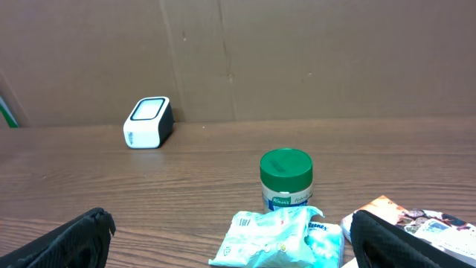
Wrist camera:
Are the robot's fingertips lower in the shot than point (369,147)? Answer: Yes.
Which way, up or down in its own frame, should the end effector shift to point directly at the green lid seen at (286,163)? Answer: You'd move down.
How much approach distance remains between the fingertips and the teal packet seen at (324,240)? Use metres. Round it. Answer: Still 0.11 metres.
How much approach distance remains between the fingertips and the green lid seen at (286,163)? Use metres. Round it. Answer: Still 0.19 metres.
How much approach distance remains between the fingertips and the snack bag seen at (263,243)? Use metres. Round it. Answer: Still 0.11 metres.
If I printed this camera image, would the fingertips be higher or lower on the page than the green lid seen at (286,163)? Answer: In the camera image, the fingertips appear lower than the green lid seen at (286,163).
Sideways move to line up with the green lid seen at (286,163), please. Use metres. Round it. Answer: 0.06 metres right.
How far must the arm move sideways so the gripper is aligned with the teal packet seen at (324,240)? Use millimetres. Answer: About 94 millimetres right.
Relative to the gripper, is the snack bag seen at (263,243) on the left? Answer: No
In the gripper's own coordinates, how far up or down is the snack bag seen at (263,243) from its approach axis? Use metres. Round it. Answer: Move 0.14 metres down.
